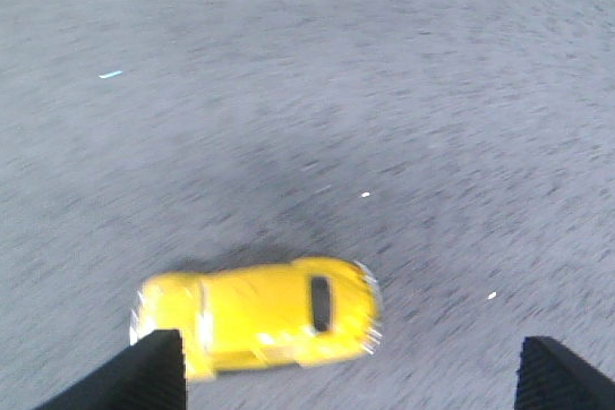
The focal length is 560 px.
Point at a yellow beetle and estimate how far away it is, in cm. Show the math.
Position in the image: (308, 310)
Endpoints: (249, 268), (260, 367)
Size in pixels = sqrt((260 - 249)**2 + (367 - 268)**2) = 100 px
True size ~ 4.0 cm
Depth = focal length * true size / size in pixels = 560 * 4.0 / 100 = 22.4 cm
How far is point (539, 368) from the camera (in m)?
0.106
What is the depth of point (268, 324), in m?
0.213
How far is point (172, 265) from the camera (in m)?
0.279
